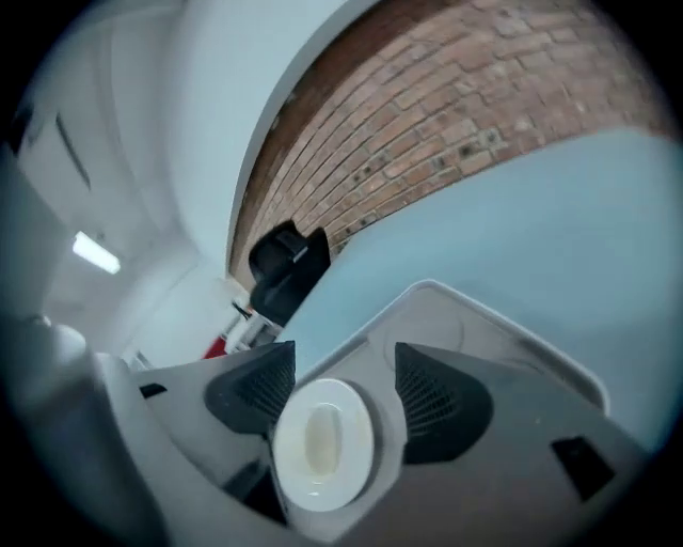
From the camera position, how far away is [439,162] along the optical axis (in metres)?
0.459

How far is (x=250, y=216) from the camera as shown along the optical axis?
4.228 ft

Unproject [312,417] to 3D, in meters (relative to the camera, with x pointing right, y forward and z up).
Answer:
(-0.041, 0.164, -0.195)

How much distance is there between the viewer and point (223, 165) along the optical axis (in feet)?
2.622

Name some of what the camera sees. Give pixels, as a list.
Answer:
- plate [319,442]

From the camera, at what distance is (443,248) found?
0.904 feet

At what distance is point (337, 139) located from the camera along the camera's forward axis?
0.568 metres

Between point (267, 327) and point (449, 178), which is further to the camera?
point (267, 327)

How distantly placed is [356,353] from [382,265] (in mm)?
241

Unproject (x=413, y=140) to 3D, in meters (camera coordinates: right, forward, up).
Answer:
(0.243, 0.450, 0.447)

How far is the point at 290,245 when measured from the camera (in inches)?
25.77

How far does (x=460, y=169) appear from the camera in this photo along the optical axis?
434 mm

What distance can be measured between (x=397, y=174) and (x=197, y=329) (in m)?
4.263

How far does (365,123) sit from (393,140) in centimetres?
12.5

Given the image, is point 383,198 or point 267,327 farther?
point 267,327

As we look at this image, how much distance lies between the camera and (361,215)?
780mm

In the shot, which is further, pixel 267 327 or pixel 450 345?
pixel 267 327

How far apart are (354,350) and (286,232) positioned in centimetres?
58.8
